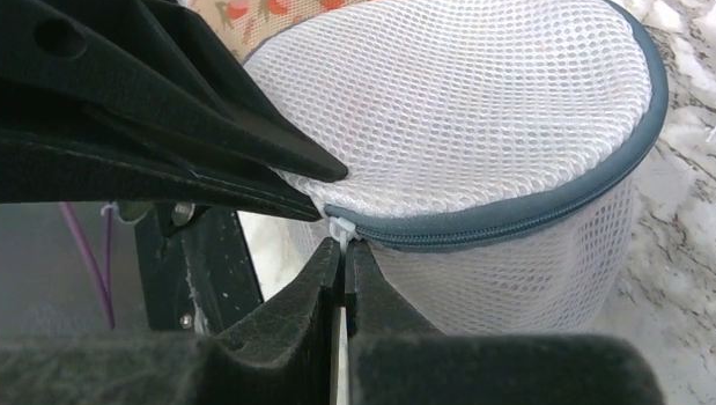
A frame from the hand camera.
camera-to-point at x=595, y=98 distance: 150 millimeters.
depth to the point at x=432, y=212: 137 millimeters.
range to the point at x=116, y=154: 122 millimeters.
